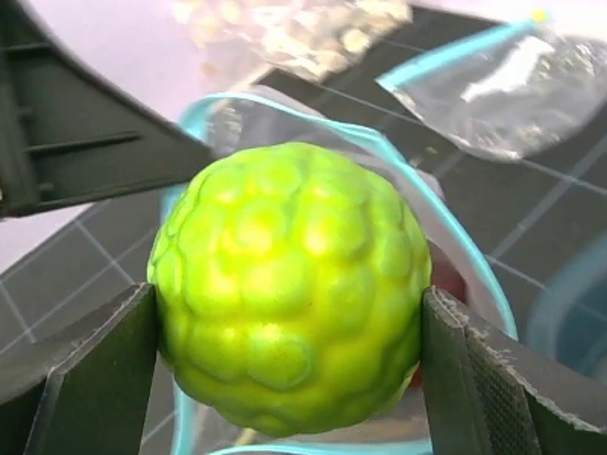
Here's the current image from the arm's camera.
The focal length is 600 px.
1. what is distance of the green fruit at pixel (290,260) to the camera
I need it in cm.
The depth is 12.2 centimetres.
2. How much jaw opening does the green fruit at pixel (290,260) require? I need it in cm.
Somewhere near 6.4 centimetres.
